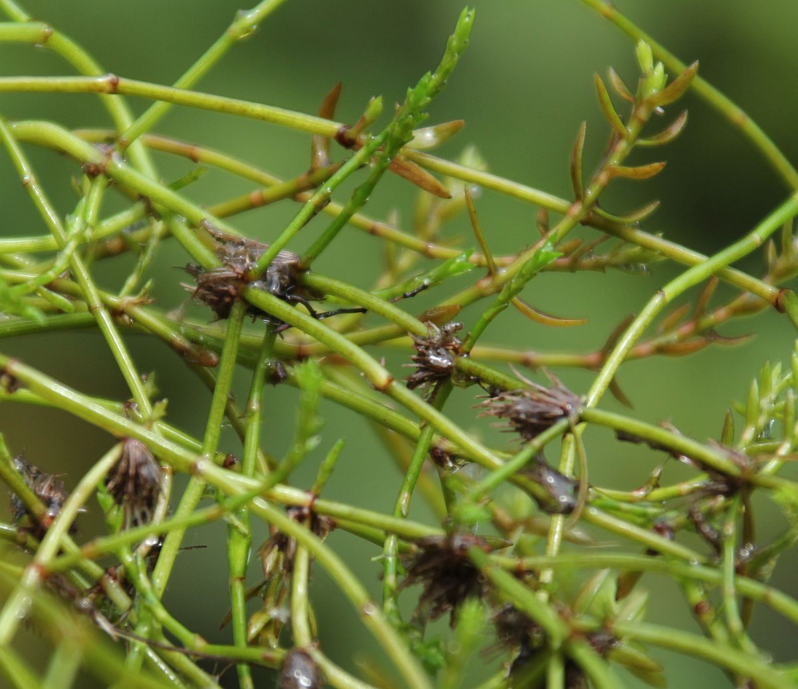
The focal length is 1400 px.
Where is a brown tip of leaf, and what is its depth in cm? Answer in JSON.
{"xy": [418, 176], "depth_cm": 12.2}
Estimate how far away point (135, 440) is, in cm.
10.5
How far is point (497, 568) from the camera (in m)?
0.10
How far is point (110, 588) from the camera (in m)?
0.11
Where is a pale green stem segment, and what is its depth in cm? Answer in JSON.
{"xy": [205, 450], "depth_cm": 10.9}
